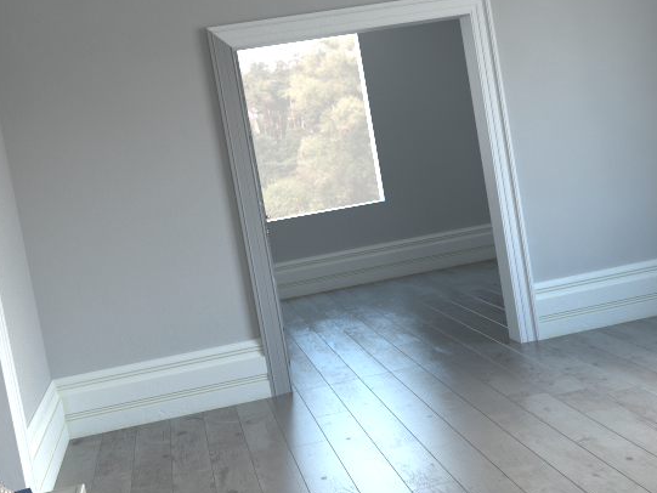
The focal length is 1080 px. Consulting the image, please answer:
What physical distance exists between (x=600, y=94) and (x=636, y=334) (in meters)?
1.53

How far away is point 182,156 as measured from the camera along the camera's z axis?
6320mm

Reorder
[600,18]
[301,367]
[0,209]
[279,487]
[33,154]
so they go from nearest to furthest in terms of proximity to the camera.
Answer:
[279,487], [0,209], [33,154], [600,18], [301,367]

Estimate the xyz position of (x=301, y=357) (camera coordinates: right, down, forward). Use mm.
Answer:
(-182, 767, 7482)

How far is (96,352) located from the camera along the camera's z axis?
633cm

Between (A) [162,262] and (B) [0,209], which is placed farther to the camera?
(A) [162,262]

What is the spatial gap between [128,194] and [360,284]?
4.59 metres

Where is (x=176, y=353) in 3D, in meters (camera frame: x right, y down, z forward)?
(-0.89, 0.63, 6.40)

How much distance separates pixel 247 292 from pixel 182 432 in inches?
36.7

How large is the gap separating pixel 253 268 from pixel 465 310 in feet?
7.74

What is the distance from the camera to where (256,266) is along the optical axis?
641 centimetres

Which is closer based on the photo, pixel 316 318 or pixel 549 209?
pixel 549 209

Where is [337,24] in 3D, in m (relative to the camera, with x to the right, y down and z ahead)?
(0.05, -1.32, 6.38)

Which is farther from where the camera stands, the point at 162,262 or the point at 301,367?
the point at 301,367

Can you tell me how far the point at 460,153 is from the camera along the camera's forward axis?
10714 millimetres

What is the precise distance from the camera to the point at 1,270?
528cm

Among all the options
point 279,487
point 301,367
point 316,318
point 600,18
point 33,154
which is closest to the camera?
point 279,487

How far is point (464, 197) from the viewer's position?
35.3 ft

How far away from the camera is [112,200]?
6.28 metres

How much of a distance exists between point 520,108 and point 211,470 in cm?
297

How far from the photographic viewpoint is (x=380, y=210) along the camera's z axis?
10629 millimetres

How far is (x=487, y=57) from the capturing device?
6.53m

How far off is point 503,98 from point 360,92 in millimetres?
6450
